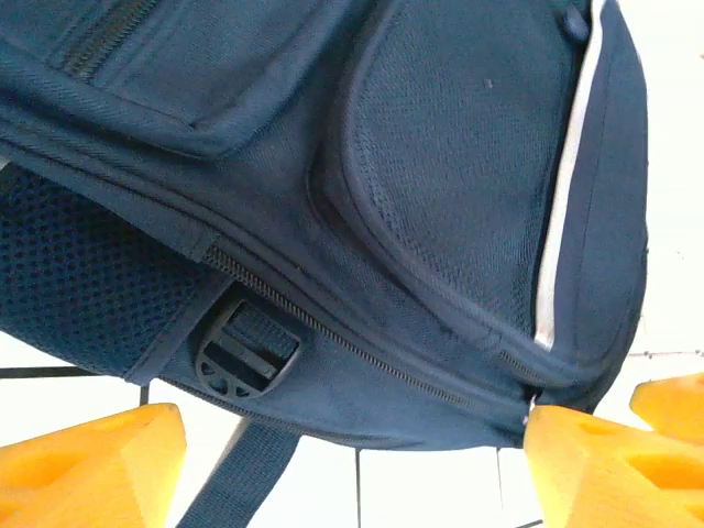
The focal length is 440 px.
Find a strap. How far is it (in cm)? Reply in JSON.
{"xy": [240, 483], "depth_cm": 18.2}
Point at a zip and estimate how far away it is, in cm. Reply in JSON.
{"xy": [84, 59], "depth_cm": 10.9}
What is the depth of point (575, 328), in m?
0.165
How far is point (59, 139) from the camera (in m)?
0.108
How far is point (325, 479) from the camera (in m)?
0.205
